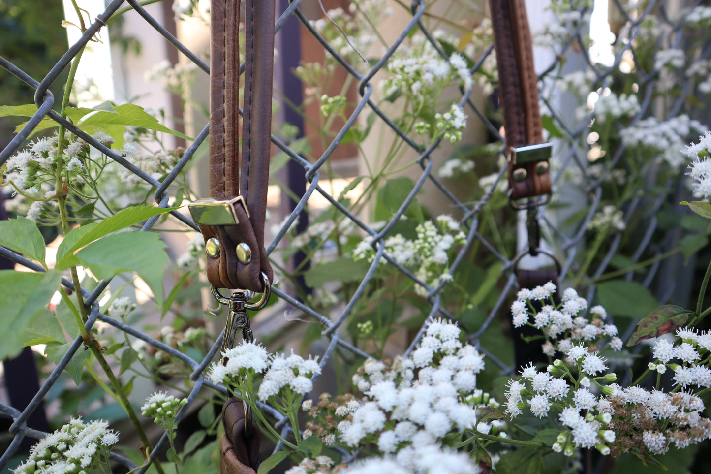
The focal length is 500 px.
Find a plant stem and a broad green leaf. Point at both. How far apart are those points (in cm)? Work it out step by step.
Plant stem: pixel (503, 440), depth ≈ 21.7 cm
Broad green leaf: pixel (105, 228), depth ≈ 20.3 cm
Offset in the image plane ≈ 19.0 cm
Depth offset = 21.7 - 20.3 = 1.4 cm
Total distance = √(offset in the image plane² + depth offset²) = √(19.0² + 1.4²) = 19.1 cm
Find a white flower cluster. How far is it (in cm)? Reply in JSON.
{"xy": [415, 395], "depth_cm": 19.5}
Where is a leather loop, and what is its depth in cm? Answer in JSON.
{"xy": [238, 440], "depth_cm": 23.5}
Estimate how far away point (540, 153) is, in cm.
34.3
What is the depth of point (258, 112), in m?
0.24
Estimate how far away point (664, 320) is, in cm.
24.1
